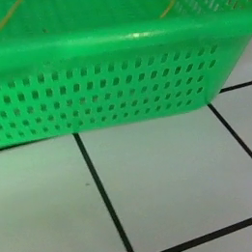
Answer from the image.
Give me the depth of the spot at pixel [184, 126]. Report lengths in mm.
I'd say 265 millimetres.

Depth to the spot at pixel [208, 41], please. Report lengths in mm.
Approximately 197 millimetres.

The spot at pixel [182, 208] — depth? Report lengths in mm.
The camera is 219 millimetres from the spot at pixel [182, 208].

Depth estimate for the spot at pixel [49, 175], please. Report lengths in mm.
Somewhere near 228 millimetres.

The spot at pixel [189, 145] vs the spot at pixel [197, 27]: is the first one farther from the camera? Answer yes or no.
Yes.

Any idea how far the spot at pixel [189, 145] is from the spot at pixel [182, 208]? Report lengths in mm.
That's roughly 49 millimetres.

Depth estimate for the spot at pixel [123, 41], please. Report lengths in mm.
That's 165 millimetres.

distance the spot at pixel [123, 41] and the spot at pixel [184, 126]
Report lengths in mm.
Estimated: 115 millimetres.

